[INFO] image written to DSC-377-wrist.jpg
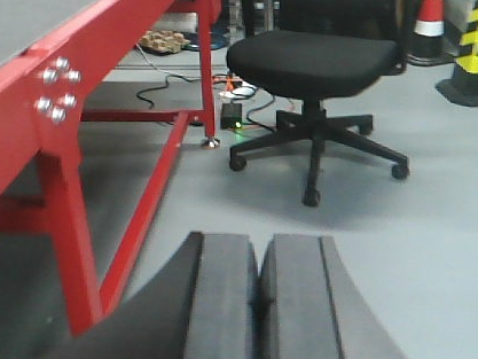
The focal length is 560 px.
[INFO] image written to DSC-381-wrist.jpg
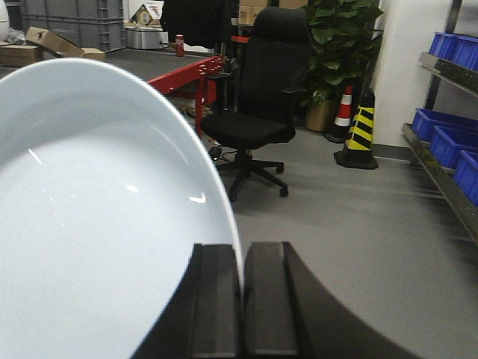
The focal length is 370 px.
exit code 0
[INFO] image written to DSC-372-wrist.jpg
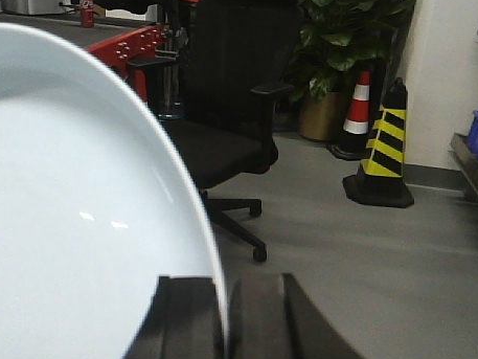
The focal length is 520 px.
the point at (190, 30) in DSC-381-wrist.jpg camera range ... 8.7 ft
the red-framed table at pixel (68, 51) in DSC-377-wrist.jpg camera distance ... 2.4 ft
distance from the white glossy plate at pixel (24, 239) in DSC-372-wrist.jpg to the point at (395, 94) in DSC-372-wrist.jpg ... 8.0 ft
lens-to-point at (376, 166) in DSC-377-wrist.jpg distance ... 6.7 ft
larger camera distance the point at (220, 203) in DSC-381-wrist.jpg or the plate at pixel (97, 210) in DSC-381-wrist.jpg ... the plate at pixel (97, 210) in DSC-381-wrist.jpg
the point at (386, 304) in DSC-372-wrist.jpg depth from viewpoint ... 6.0 ft
